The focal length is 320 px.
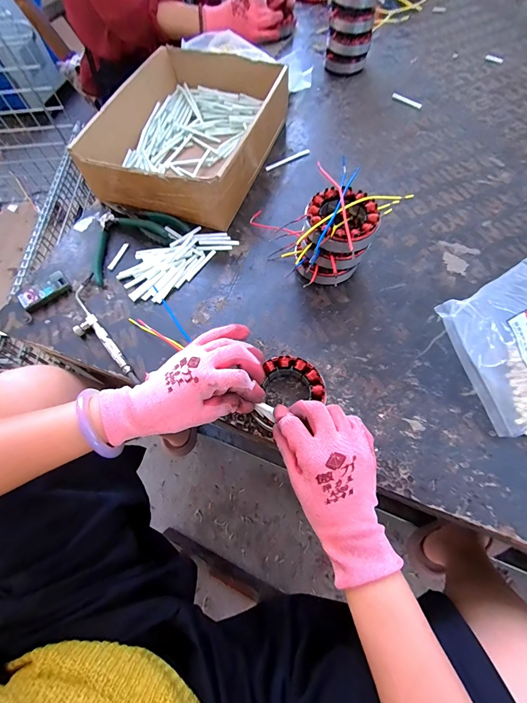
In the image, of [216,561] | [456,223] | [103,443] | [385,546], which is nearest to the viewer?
[385,546]

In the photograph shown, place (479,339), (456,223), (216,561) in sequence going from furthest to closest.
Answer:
(216,561) → (456,223) → (479,339)

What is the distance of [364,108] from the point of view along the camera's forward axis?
62.6 cm

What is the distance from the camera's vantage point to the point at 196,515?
844mm

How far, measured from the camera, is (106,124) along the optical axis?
19.78 inches

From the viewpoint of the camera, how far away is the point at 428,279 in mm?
446

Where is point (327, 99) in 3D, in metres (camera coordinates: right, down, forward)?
(0.129, -0.507, 0.642)

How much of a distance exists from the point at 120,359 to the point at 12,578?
0.791 feet

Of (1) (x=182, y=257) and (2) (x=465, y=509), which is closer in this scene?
(2) (x=465, y=509)

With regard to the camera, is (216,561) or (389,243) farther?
(216,561)

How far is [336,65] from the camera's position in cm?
66.0

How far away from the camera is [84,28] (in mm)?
799

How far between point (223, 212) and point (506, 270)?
0.41 metres

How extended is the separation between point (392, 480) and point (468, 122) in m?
0.66

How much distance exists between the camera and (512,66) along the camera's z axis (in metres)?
0.66

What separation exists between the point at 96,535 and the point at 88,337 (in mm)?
242

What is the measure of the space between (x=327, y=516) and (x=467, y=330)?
24.0 centimetres

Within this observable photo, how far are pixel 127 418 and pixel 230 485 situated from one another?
65.7 centimetres

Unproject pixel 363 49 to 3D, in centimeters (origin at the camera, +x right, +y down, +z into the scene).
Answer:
(20.0, -60.5, 64.0)

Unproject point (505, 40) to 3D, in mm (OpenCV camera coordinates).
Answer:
(531, -681, 700)

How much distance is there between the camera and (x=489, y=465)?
1.110 feet

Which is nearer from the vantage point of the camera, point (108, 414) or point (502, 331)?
point (108, 414)

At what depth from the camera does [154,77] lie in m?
0.56
